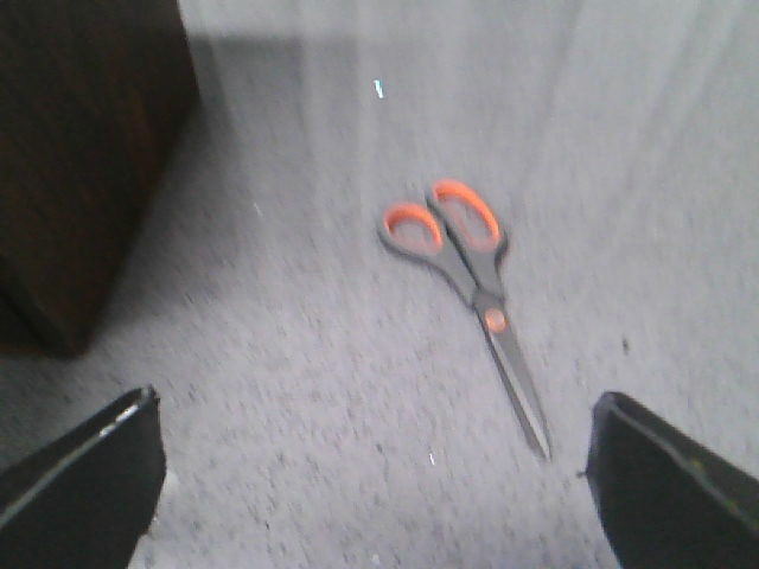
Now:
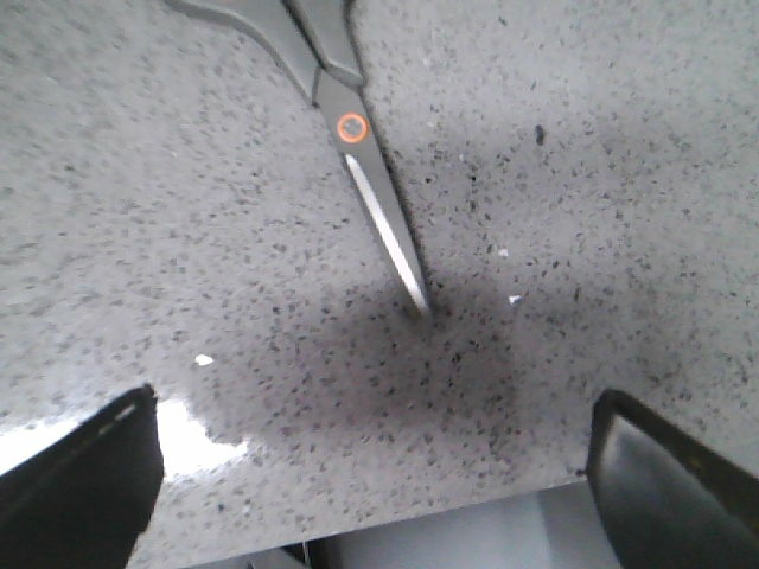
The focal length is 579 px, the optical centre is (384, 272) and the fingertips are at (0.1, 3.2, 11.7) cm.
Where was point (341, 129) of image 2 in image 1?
[489, 320]
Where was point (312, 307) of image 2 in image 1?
[459, 429]
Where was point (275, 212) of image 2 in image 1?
[440, 366]
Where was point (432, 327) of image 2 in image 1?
[547, 458]
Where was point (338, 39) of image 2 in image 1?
[489, 272]
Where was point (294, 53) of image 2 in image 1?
[460, 276]
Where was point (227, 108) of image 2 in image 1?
[417, 305]
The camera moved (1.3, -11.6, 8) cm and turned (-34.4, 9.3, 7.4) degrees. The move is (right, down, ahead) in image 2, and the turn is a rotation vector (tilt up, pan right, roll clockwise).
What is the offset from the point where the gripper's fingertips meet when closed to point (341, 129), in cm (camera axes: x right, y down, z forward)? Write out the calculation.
Same point in image 1: (489, 320)
Lens distortion: small
Corrected for the turn = (489, 320) rotated by (34.4, -9.3, -7.4) degrees = (380, -65)
Shift in y = -65 − 129 = -194 px
Pixels from centre = -65 − 272 = -337 px
Depth = (focal length × move down − pixels from centre × move ahead) ÷ shift = (579 × (-11.6) − (-337) × 8) ÷ (-194) = (-6716.4 − (-2696)) ÷ (-194) = -4020.4 ÷ (-194) = 20.7 cm
Right of the camera = (x − centre x) × depth ÷ focal length = (341 − 384) × 20.7 ÷ 579 = -1.5 cm
Down from the camera = (y − centre y) × depth ÷ focal length = (129 − 272) × 20.7 ÷ 579 = -5.1 cm
Offset = (right, down, depth) − fingertips = (-1.5, -5.1, 20.7) − (0.1, 3.2, 11.7) = (-1.6, -8.3, 9.0) cm
Between the fingers? no
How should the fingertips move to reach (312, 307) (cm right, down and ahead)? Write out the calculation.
Same point in image 1: (459, 429)
Lens distortion: small
Corrected for the turn = (459, 429) rotated by (34.4, -9.3, -7.4) degrees = (359, 65)
Shift in y = 65 − 307 = -242 px
Pixels from centre = 65 − 272 = -207 px
Depth = (focal length × move down − pixels from centre × move ahead) ÷ shift = (579 × (-11.6) − (-207) × 8) ÷ (-242) = (-6716.4 − (-1656)) ÷ (-242) = -5060.4 ÷ (-242) = 20.9 cm
Right of the camera = (x − centre x) × depth ÷ focal length = (312 − 384) × 20.9 ÷ 579 = -2.6 cm
Down from the camera = (y − centre y) × depth ÷ focal length = (307 − 272) × 20.9 ÷ 579 = 1.3 cm
Offset = (right, down, depth) − fingertips = (-2.6, 1.3, 20.9) − (0.1, 3.2, 11.7) = (-2.7, -1.9, 9.2) cm
Between the fingers? no
